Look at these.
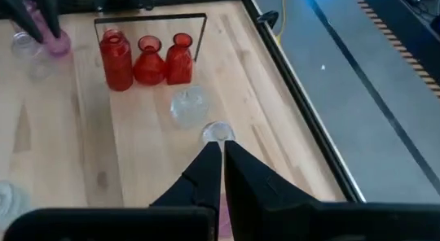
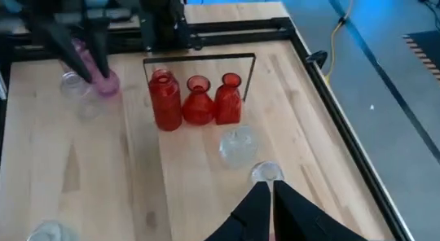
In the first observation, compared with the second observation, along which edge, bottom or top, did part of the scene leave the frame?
top
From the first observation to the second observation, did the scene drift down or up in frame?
down
